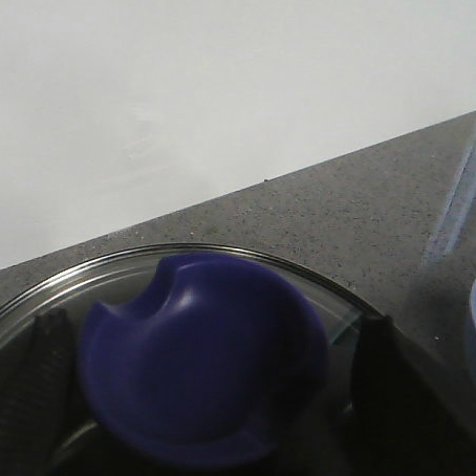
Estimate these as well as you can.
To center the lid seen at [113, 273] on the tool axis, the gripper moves 0.041 meters left and 0.026 meters down.
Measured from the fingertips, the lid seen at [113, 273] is 0.098 meters away.
